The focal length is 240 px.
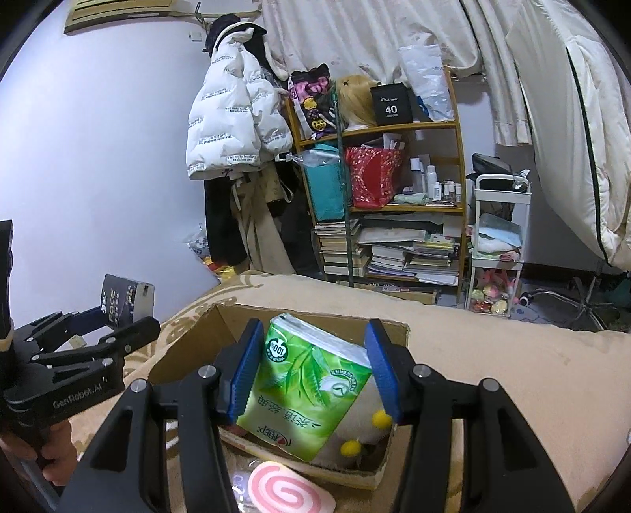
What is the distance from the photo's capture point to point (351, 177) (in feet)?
3.102

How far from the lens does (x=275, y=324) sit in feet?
0.365

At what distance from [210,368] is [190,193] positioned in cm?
131.8

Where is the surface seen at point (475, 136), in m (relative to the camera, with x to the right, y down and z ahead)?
(0.709, -0.554, 0.794)

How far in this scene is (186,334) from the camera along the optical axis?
0.255m

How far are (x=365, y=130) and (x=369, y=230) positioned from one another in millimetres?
435

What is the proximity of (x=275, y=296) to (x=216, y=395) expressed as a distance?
45.7 cm

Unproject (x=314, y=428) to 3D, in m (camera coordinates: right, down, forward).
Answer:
(0.000, 0.079, 0.096)

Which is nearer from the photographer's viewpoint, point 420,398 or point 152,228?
point 420,398

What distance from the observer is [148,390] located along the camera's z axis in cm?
6.1

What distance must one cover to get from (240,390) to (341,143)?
3.113 ft

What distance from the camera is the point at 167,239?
109.7 cm

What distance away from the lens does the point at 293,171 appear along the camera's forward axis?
1205 millimetres

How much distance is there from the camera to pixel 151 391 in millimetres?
62

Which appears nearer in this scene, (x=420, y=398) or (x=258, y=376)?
(x=420, y=398)

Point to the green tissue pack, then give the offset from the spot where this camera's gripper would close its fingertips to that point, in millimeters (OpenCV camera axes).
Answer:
(306, 389), offset (-5, 21, -29)

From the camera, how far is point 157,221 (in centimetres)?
104.5

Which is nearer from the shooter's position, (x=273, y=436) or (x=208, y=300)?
(x=273, y=436)
